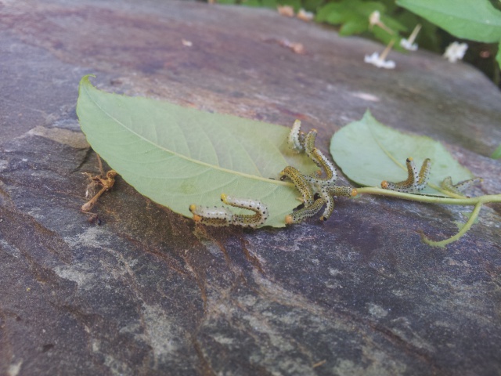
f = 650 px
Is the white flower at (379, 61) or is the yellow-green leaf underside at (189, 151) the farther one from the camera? the white flower
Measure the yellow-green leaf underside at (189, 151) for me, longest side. 4.7 cm
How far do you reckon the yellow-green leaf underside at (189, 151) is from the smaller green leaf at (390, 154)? 5.1 cm
